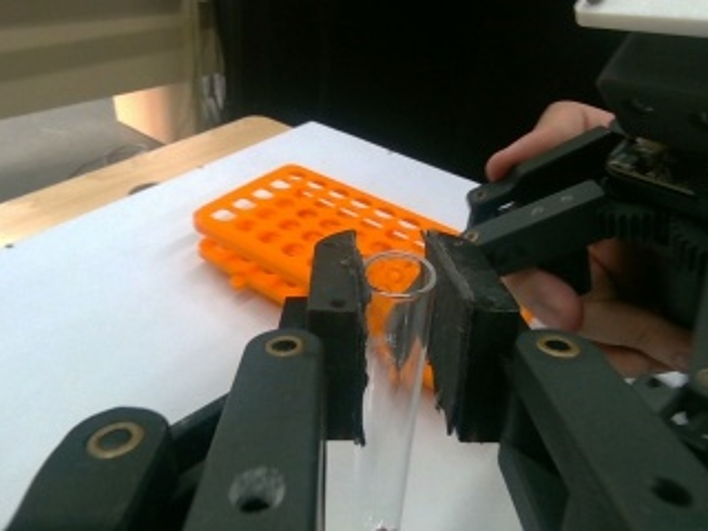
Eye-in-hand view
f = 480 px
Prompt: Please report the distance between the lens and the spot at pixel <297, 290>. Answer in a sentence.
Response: In camera coordinates, the spot at pixel <297, 290> has a depth of 34.3 cm.

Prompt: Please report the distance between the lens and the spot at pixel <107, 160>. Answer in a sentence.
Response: In camera coordinates, the spot at pixel <107, 160> has a depth of 187.9 cm.

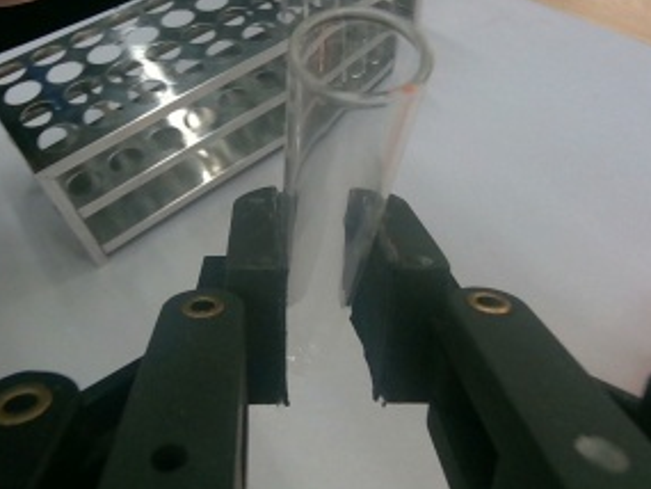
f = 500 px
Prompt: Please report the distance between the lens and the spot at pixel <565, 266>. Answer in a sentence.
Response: In camera coordinates, the spot at pixel <565, 266> has a depth of 25.2 cm.

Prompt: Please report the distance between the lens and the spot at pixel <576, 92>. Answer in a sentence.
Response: In camera coordinates, the spot at pixel <576, 92> has a depth of 33.0 cm.

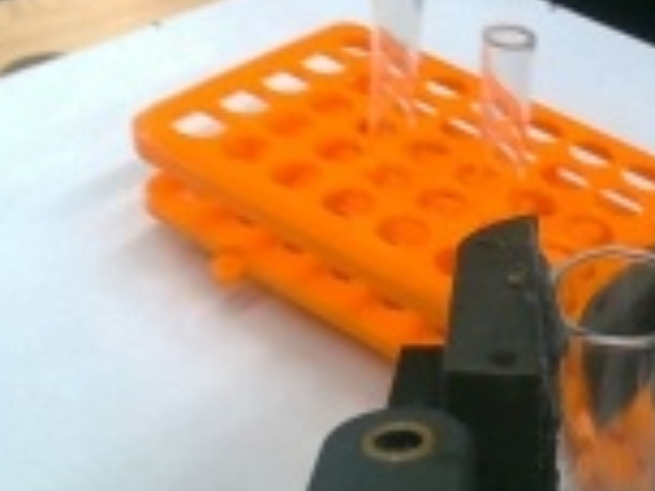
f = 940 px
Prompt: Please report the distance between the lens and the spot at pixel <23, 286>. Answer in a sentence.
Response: In camera coordinates, the spot at pixel <23, 286> has a depth of 34.9 cm.

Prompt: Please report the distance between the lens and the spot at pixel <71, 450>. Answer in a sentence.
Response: In camera coordinates, the spot at pixel <71, 450> has a depth of 29.3 cm.

